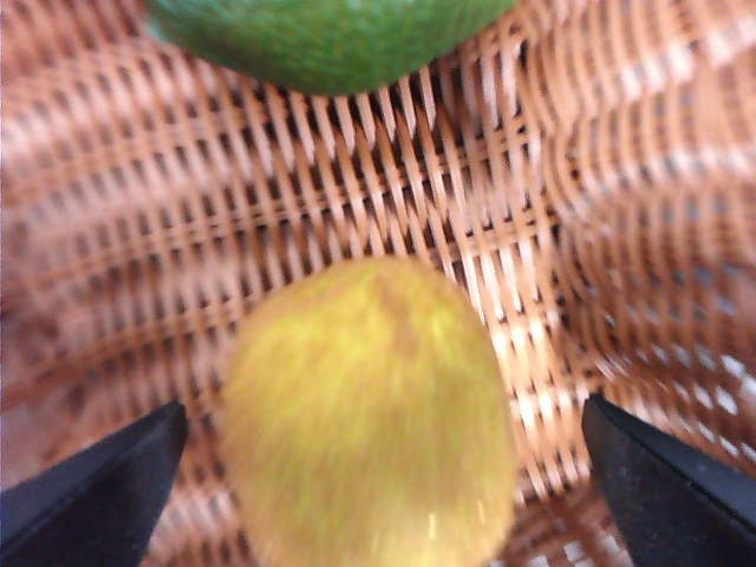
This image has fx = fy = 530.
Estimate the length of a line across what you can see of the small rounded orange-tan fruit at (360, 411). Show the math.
Actual span ~ 5.6 cm
Edge pixels: (216, 411), (509, 411)
Span in the image = 509 - 216 = 293 px
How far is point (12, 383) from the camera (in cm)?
12.5
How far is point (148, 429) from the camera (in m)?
0.107
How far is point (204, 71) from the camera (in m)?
0.129
